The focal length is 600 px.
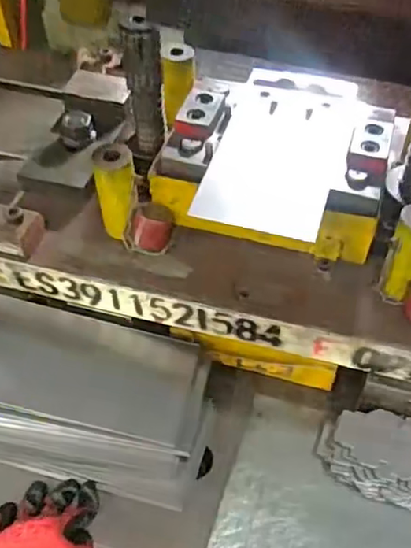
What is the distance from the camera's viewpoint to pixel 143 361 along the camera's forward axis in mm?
678

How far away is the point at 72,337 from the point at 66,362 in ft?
0.094

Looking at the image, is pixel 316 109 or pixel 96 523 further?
pixel 316 109

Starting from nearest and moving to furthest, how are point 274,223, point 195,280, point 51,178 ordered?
point 274,223 → point 195,280 → point 51,178

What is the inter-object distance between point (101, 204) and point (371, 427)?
359mm

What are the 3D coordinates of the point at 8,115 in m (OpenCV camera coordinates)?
(-0.357, -0.287, 1.141)

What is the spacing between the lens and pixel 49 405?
2.147 ft

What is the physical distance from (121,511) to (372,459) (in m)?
0.252

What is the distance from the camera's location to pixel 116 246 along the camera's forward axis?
2.137 ft

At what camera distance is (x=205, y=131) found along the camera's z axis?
2.065 ft

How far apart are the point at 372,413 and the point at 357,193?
0.739ft

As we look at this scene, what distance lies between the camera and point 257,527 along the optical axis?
22.80 inches

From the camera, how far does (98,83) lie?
2.525ft

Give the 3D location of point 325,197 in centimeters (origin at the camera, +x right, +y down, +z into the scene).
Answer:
(11.5, -7.3, 57.6)

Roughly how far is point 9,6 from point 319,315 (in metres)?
1.068

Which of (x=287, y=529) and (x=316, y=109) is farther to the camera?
(x=316, y=109)

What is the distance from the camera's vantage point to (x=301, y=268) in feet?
2.053

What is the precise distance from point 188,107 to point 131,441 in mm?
353

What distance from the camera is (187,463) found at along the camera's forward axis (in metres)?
0.616

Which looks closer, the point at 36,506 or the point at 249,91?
the point at 36,506

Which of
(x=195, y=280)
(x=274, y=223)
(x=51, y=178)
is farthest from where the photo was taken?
(x=51, y=178)

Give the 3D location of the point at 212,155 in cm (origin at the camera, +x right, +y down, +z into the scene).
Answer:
(0.7, -11.9, 61.8)

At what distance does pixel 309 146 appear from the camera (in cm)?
62.7
